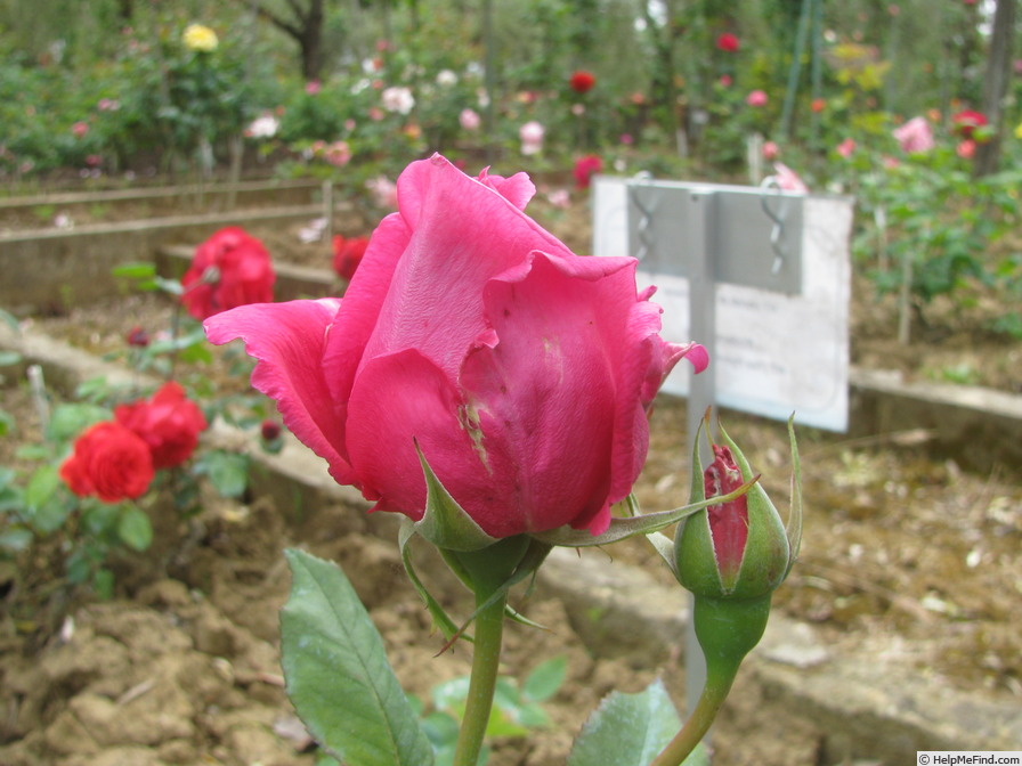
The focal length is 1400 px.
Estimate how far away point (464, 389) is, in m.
0.208
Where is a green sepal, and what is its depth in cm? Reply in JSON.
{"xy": [634, 522], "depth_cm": 21.4}
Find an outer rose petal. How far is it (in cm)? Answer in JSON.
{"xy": [550, 388], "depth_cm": 20.9}
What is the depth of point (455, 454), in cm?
21.3
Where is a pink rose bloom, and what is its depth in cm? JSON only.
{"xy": [469, 360], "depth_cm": 20.7}
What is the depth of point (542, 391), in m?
0.210
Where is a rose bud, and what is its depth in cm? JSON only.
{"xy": [733, 553], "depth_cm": 22.6}
